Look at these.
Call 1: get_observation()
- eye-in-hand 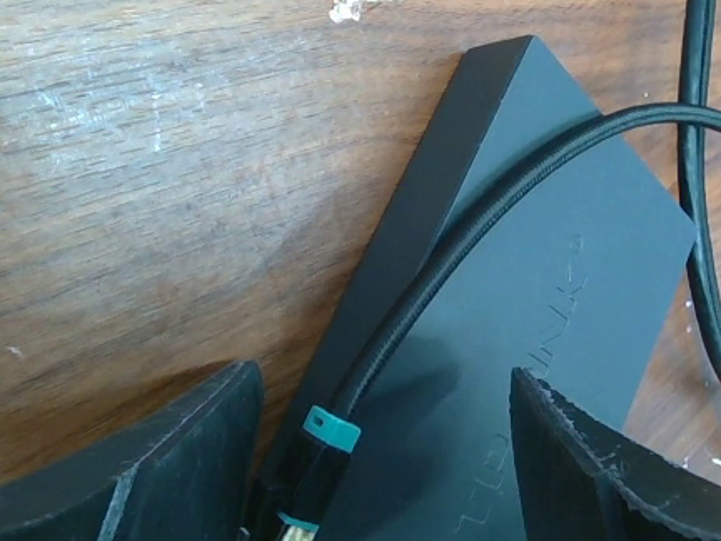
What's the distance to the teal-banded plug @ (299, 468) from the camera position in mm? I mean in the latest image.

~137 mm

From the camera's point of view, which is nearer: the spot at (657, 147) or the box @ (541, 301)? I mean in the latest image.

The box @ (541, 301)

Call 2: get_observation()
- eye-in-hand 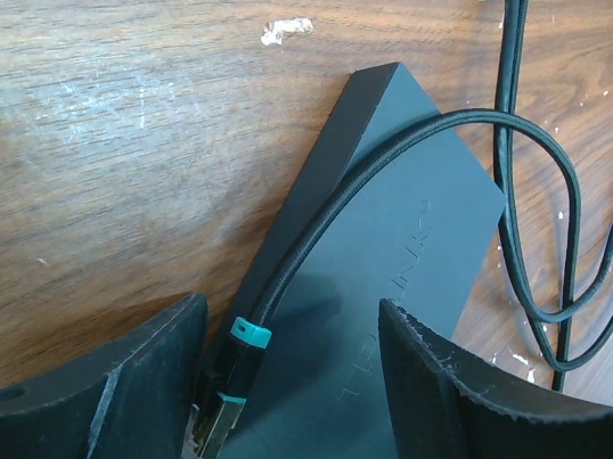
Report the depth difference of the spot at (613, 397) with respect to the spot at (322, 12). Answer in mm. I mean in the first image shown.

~37 mm

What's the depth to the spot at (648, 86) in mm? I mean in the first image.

~227 mm

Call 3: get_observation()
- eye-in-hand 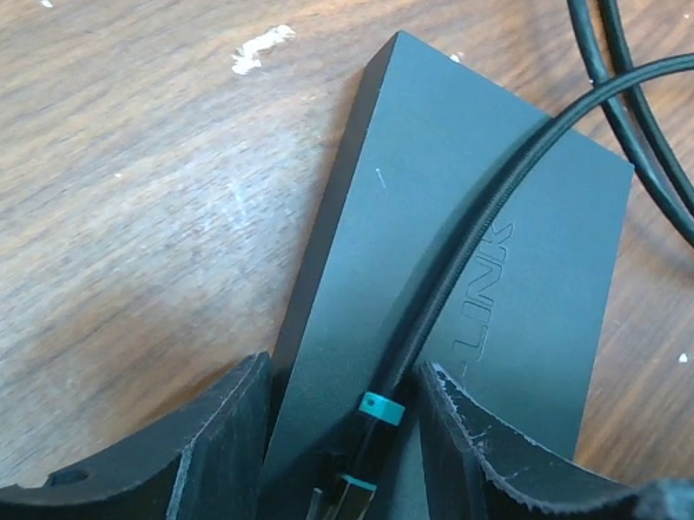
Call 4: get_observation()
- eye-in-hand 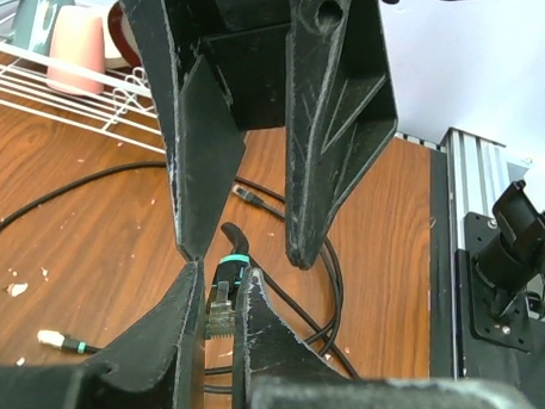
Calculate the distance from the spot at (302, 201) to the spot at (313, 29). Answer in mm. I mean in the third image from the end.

~66 mm

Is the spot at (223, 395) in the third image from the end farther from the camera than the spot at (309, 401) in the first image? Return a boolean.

False

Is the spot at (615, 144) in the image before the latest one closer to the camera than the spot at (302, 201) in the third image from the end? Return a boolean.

False

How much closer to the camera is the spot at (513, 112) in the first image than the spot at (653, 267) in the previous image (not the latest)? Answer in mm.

65 mm

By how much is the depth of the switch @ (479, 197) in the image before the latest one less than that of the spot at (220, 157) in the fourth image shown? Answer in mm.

37 mm

